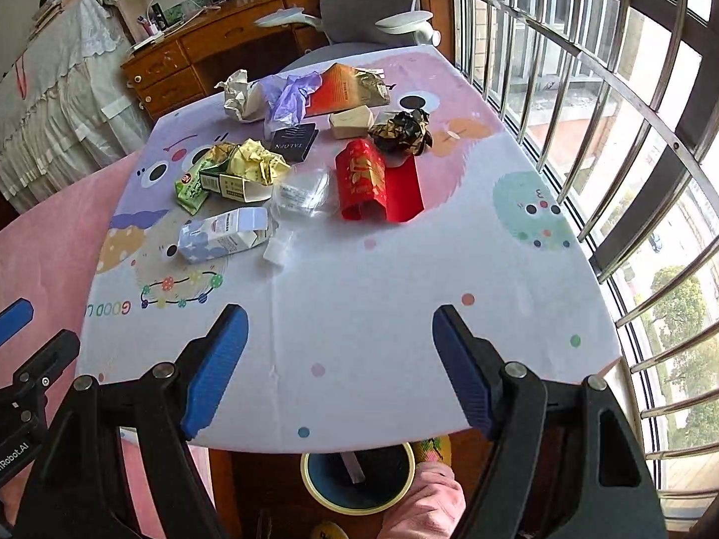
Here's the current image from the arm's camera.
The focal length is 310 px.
To grasp the yellow paper at (x=253, y=163), what opening width is needed in cm?
Answer: 4.8 cm
Find the distance between the yellow paper at (x=253, y=163) and the camera. Report lengths in cm.
Answer: 39.5 cm
